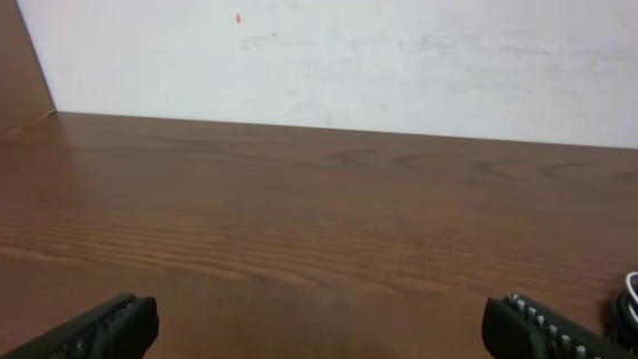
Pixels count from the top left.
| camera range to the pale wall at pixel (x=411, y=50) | 547 millimetres |
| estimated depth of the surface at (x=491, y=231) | 391 millimetres |
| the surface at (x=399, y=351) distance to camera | 267 millimetres |
